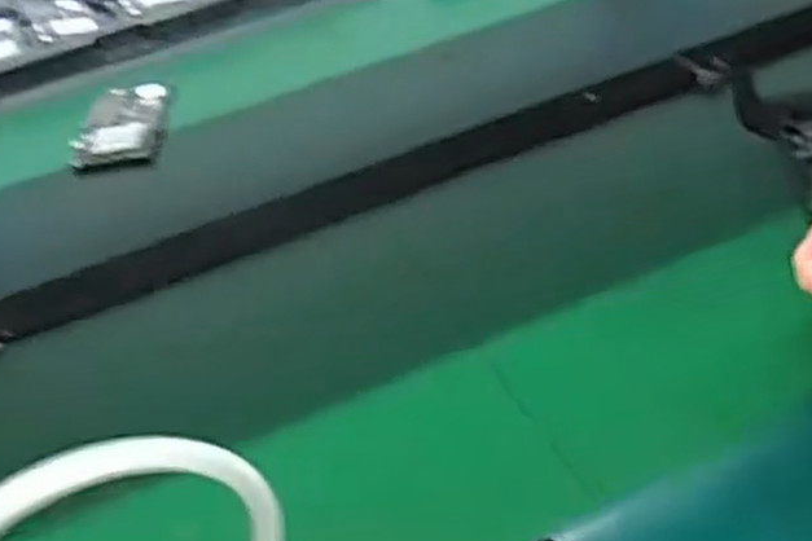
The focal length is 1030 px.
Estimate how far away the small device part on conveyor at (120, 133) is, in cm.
85.1
